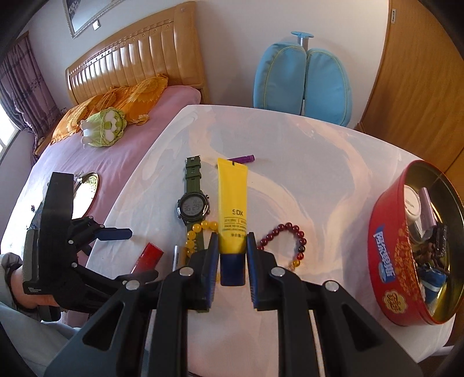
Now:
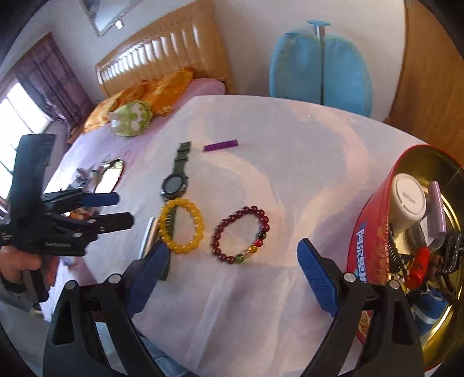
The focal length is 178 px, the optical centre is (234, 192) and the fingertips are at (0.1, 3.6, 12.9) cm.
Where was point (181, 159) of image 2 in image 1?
[195, 175]
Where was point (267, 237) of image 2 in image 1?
[306, 249]
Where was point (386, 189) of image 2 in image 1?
[401, 199]
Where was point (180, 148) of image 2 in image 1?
[188, 163]
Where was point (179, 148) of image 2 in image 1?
[188, 163]
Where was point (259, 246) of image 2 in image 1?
[300, 259]
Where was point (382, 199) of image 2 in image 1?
[398, 207]
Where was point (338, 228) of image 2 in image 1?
[357, 234]
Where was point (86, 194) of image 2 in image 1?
[101, 228]
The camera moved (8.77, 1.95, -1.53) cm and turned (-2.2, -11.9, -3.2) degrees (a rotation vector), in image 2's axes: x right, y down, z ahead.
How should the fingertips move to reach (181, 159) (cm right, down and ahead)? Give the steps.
Match in image 1: (195, 175)
Lens distortion: small
Corrected for the turn = (195, 175) rotated by (2.2, 11.9, 3.2) degrees = (234, 167)
Disparity in x = 234 - 181 = 53 px
Pixels from centre = 234 - 234 = 0 px
Depth = (focal length * move right - pixels from centre * move ahead) / disparity = (178 * 8.77 - 0 * (-1.53)) / 53 = (1561.06 - 0) / 53 = 1561.06 / 53 = 29.5 cm
Right of the camera ~ -9.0 cm
Down from the camera ~ -5.9 cm
Offset = (right, down, depth) - fingertips = (-9.0, -5.9, 29.5) - (0.1, 3.6, 12.9) = (-9.1, -9.5, 16.6) cm
Between the fingers? no
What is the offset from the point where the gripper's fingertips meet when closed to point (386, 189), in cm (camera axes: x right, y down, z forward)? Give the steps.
Match in image 1: (401, 199)
Lens distortion: too large to triangulate
Depth by eye ~ 11.0 cm
Right of the camera ~ 13.0 cm
Down from the camera ~ -0.3 cm
Offset = (right, down, depth) - fingertips = (13.0, -0.3, 11.0) - (0.1, 3.6, 12.9) = (12.9, -3.9, -1.9) cm
Between the fingers? no
